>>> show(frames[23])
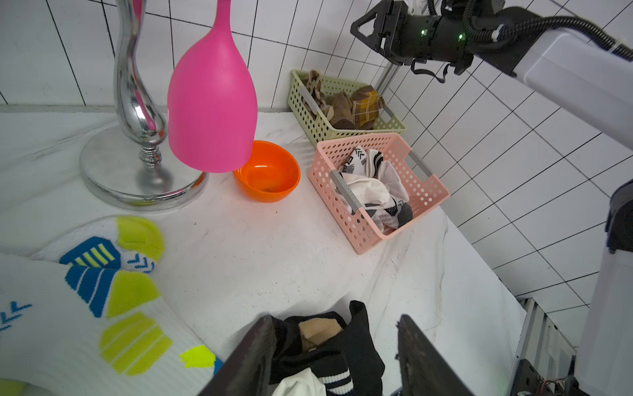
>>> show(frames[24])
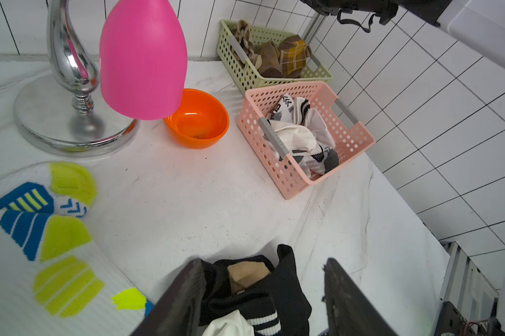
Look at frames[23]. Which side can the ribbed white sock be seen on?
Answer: Left
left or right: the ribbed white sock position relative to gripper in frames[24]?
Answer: Left
